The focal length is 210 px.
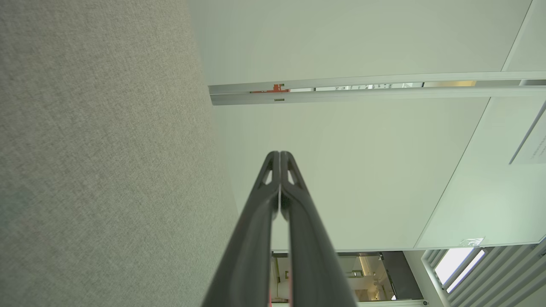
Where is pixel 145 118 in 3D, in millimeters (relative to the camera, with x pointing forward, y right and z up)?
(209, -130, 28)

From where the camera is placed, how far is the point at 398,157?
0.863 m

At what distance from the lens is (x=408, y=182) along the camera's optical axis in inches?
36.84

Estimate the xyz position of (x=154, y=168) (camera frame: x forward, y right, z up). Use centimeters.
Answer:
(22.0, -12.6, -2.5)

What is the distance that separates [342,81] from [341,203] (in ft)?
1.954

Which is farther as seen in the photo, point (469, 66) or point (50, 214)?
point (469, 66)

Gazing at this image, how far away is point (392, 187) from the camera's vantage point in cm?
95.1

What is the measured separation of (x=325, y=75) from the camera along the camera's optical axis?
69.3cm

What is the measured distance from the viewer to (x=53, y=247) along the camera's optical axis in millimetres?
125

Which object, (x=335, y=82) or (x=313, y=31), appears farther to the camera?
(x=335, y=82)

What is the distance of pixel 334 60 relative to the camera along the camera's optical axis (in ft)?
2.189

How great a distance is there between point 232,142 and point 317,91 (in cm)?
38.3

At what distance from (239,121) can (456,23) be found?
2.487ft

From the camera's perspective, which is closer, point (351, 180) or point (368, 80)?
point (368, 80)

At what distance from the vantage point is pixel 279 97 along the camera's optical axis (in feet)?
2.422

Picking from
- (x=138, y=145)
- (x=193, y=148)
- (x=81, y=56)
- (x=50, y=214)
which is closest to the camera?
(x=50, y=214)

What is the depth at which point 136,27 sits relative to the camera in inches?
7.85

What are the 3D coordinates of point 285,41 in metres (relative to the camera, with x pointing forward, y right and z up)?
(0.644, 0.039, 0.325)

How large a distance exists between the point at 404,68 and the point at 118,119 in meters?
0.788

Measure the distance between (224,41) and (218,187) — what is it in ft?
1.584

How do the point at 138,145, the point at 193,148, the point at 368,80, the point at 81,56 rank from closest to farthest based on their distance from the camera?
1. the point at 81,56
2. the point at 138,145
3. the point at 193,148
4. the point at 368,80

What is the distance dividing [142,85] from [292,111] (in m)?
0.602

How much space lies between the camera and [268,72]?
0.697m
